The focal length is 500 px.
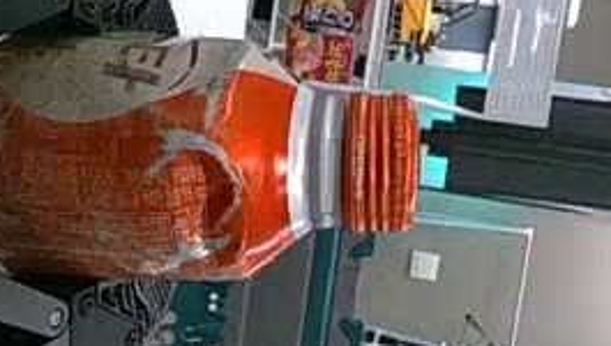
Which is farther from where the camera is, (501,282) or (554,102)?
(501,282)

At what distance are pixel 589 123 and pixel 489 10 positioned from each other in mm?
7370

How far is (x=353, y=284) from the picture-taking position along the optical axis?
0.586 m

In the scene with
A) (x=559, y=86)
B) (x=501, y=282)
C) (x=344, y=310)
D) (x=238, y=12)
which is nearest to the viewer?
(x=344, y=310)

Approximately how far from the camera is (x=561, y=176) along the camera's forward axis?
1.461 metres

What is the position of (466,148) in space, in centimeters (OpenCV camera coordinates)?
(48.9, -7.3, 146.1)

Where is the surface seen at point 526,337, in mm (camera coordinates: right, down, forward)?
(1018, 759, 2211)

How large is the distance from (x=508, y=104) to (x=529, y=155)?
0.165 metres

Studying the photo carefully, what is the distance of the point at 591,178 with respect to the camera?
1.438m

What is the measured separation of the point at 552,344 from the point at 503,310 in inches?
10.69

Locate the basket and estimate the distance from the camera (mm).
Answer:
[250,340], 299 mm

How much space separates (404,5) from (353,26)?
667.7 centimetres

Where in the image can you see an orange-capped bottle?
(254, 167)

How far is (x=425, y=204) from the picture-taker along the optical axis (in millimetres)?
2284

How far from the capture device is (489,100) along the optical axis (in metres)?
1.460

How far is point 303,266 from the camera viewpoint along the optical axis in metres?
0.288

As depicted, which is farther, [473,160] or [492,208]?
[492,208]

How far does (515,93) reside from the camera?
56.66 inches

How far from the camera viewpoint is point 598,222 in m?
2.094
